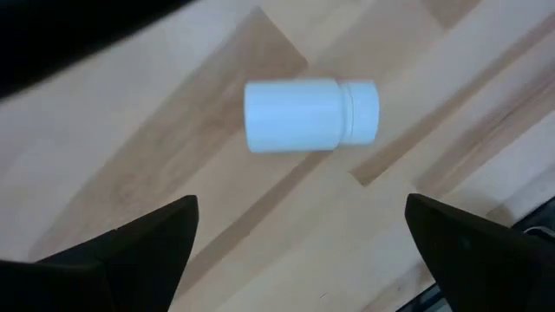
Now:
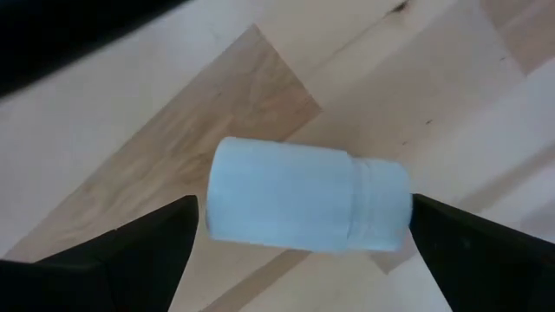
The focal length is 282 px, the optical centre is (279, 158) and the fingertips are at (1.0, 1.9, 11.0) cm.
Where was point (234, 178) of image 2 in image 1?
[261, 108]
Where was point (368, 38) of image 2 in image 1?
[339, 10]
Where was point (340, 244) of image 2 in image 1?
[334, 141]
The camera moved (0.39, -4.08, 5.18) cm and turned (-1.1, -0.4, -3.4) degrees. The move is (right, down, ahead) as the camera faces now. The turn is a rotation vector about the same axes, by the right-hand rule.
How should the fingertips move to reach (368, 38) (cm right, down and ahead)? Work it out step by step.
Same point in image 1: (339, 10)
Lens distortion: small
With the camera's turn undone = (339, 10) rotated by (1.1, 0.4, 3.4) degrees = (351, 7)
Parallax in y = 7 - 38 = -31 px
Pixels from centre = 7 - 158 = -151 px
Depth = (focal length * move down - pixels from centre * move ahead) / parallax = (282 * (-4.08) - (-151) * 5.18) / (-31) = (-1150.56 - (-782.18)) / (-31) = -368.38 / (-31) = 11.9 cm
Right of the camera = (x - centre x) * depth / focal length = (368 - 279) * 11.9 / 282 = 3.8 cm
Down from the camera = (y - centre y) * depth / focal length = (38 - 158) * 11.9 / 282 = -5.1 cm
Offset = (right, down, depth) - fingertips = (3.8, -5.1, 11.9) - (1.0, 1.9, 11.0) = (2.8, -7.0, 0.9) cm
If I closed now, would that point be between the fingertips? no
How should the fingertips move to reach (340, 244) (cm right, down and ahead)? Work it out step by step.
Same point in image 1: (334, 141)
Lens distortion: small
With the camera's turn undone = (334, 141) rotated by (1.1, 0.4, 3.4) degrees = (337, 139)
Parallax in y = 139 - 244 = -105 px
Pixels from centre = 139 - 158 = -19 px
Depth = (focal length * move down - pixels from centre * move ahead) / parallax = (282 * (-4.08) - (-19) * 5.18) / (-105) = (-1150.56 - (-98.42)) / (-105) = -1052.14 / (-105) = 10.0 cm
Right of the camera = (x - centre x) * depth / focal length = (340 - 279) * 10.0 / 282 = 2.2 cm
Down from the camera = (y - centre y) * depth / focal length = (244 - 158) * 10.0 / 282 = 3.0 cm
Offset = (right, down, depth) - fingertips = (2.2, 3.0, 10.0) - (1.0, 1.9, 11.0) = (1.2, 1.1, -1.0) cm
If I closed now, would that point be between the fingertips? yes
